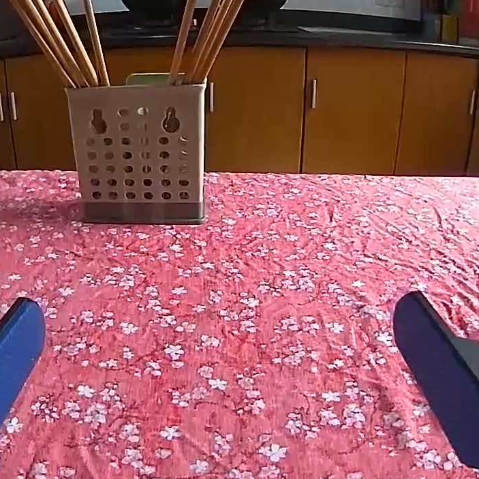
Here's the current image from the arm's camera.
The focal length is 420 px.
In photo terms, if a rope tied to the perforated utensil holder at (x=139, y=140) is pulled rightwards, does the perforated utensil holder at (x=139, y=140) move away from the centre or toward the centre? Answer: Toward the centre.
Suppose the image were accidentally flipped top-to-bottom. On which side of centre would the perforated utensil holder at (x=139, y=140) then be, right or left? Answer: Left.
